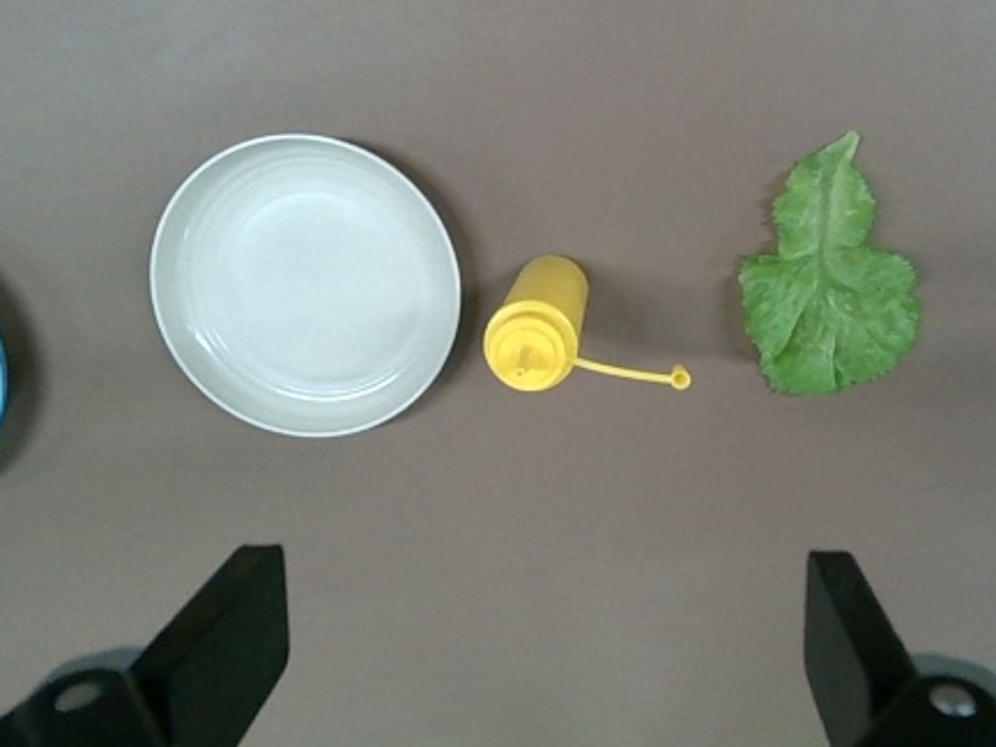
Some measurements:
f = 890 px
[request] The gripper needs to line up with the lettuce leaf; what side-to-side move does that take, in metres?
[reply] Right by 0.153 m
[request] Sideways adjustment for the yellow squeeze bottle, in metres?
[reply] Left by 0.026 m
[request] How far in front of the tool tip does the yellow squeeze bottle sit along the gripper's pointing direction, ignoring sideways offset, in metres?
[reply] 0.272 m
